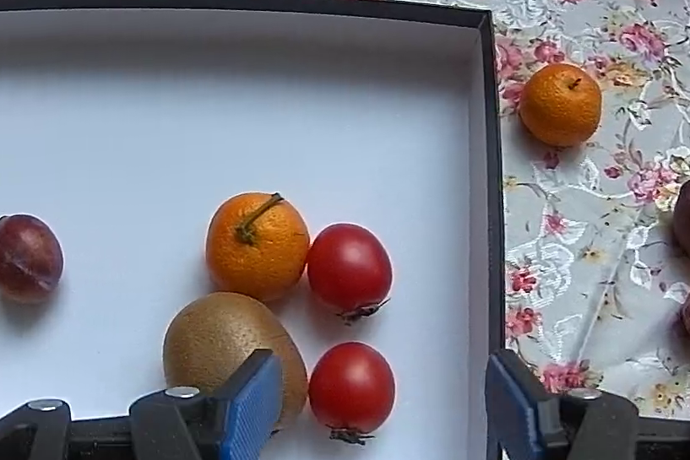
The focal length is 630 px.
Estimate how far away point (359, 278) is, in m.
0.246
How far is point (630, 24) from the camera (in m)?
0.343
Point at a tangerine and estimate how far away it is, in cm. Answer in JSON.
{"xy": [258, 232], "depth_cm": 24.0}
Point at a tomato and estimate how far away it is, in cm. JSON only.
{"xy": [351, 388], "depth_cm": 22.9}
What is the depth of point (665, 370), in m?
0.269
